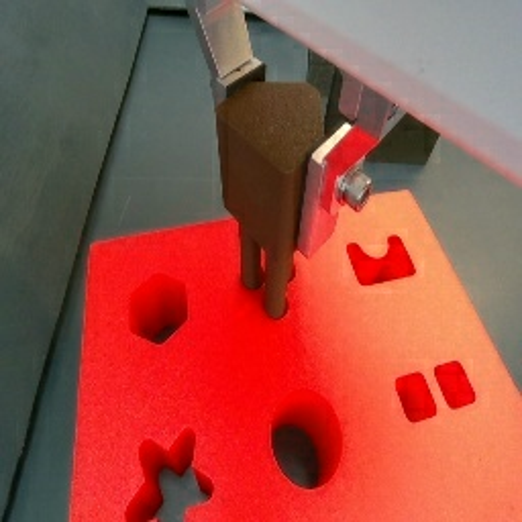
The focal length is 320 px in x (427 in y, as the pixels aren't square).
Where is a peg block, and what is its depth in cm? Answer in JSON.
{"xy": [410, 425], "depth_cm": 16.1}
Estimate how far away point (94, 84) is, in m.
0.301
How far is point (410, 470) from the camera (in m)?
0.151
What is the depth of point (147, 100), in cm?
34.7
